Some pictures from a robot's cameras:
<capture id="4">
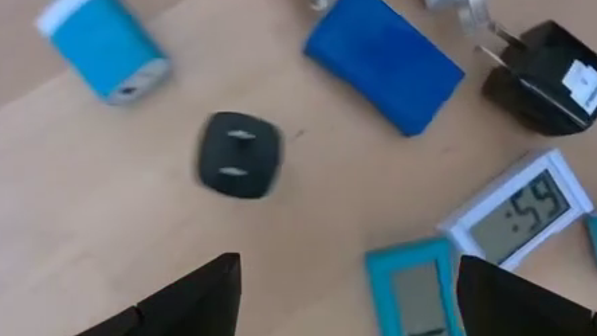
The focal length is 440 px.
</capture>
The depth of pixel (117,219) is 7.2 inches.
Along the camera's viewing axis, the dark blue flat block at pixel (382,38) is 7.3 inches out.
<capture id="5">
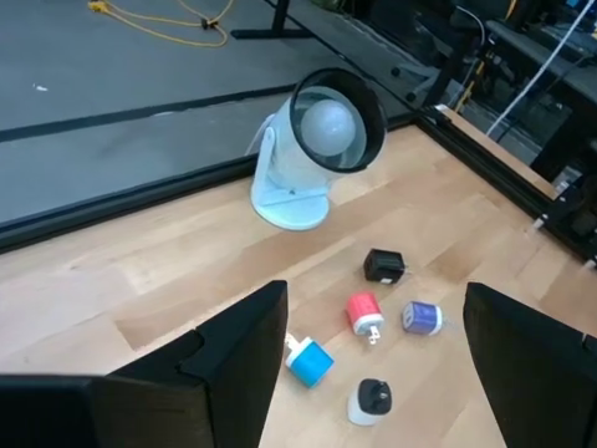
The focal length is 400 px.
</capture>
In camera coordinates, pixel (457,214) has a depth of 25.5 inches.
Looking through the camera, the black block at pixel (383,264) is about 18.6 inches away.
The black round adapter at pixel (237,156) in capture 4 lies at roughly 5.8 inches from the camera.
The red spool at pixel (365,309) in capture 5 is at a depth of 16.6 inches.
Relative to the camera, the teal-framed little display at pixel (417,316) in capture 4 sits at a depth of 7.4 inches.
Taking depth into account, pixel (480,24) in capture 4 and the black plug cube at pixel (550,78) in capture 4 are 1.7 inches apart.
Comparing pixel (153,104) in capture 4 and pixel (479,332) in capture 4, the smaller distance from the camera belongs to pixel (479,332) in capture 4.
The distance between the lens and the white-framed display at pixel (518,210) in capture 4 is 7.7 inches.
